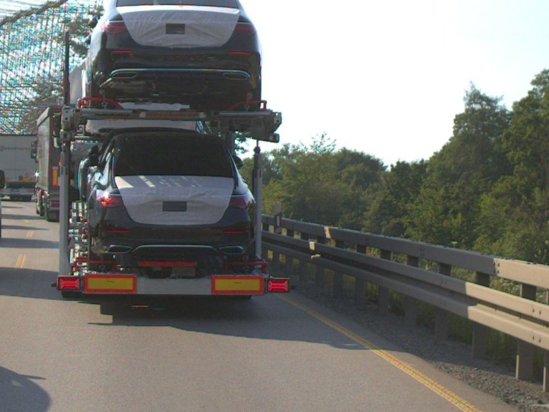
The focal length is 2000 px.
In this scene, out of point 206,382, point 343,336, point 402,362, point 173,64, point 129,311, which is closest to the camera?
point 206,382

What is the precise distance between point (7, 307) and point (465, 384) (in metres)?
9.18

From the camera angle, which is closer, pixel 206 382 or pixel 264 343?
pixel 206 382

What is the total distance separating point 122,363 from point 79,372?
0.76 metres

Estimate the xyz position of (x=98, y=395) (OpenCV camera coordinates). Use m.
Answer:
(-1.24, 1.33, 14.08)

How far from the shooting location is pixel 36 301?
81.0ft

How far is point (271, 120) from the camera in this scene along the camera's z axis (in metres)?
24.4

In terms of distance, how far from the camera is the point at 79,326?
20.7 metres

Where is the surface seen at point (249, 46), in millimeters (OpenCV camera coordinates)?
(-260, -1646, 20812)

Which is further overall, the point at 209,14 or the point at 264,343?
the point at 209,14

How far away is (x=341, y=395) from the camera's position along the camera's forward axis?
1444 centimetres

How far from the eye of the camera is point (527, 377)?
1647 centimetres

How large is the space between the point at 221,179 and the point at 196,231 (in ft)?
2.40

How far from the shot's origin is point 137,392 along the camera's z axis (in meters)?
14.4

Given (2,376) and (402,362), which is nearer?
(2,376)

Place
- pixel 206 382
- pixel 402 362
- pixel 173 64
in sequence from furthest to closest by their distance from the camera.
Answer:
pixel 173 64, pixel 402 362, pixel 206 382

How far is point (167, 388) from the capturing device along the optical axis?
1465 centimetres

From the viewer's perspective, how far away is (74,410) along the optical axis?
13248mm

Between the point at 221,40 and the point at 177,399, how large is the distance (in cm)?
758

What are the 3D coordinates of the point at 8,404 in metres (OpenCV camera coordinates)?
(-1.80, 1.34, 13.49)

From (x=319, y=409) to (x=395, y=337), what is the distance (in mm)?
6627

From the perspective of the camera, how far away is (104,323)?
68.6 ft

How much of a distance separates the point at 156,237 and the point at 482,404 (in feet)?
25.4
